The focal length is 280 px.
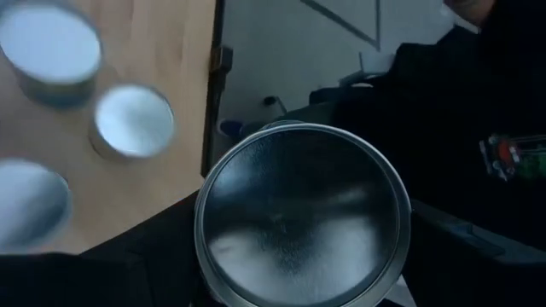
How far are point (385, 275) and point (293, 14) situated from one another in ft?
7.051

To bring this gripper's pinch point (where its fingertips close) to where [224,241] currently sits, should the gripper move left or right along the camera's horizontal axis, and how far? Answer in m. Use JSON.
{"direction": "left", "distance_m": 0.026}

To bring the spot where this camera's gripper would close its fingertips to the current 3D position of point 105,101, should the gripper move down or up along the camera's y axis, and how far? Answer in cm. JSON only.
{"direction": "up", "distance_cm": 6.7}

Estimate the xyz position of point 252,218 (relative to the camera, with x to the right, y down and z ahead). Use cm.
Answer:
(-0.7, 2.0, 9.0)

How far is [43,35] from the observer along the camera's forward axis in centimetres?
21.6

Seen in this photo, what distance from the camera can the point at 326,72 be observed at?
6.940 feet

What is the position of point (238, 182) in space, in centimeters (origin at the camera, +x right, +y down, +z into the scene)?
(-1.2, 0.9, 9.1)

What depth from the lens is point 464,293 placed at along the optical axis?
0.214ft

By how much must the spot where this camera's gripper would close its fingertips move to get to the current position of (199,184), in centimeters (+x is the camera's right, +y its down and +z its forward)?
(-11.5, 2.0, 27.4)

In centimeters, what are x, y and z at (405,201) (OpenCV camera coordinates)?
(4.2, 1.5, 8.8)

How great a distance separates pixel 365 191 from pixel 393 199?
11mm

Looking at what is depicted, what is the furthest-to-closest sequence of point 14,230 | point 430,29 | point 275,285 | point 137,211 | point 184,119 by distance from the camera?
point 430,29
point 184,119
point 137,211
point 14,230
point 275,285

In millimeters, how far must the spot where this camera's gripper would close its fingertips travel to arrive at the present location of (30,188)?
215

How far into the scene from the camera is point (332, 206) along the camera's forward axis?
9.2 centimetres

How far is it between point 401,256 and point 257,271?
0.151ft

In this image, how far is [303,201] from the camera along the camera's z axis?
92 millimetres

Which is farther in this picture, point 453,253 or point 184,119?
point 184,119

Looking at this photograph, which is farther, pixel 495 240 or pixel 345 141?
pixel 345 141

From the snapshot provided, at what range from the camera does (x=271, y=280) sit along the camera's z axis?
0.088 metres

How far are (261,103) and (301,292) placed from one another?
167.8 centimetres

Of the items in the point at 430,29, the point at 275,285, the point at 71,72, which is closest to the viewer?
the point at 275,285

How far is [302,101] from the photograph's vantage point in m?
1.935

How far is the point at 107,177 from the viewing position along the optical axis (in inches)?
12.49

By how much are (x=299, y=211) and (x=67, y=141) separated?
313 mm

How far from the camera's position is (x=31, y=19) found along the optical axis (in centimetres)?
21.3

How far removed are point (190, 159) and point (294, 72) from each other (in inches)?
60.70
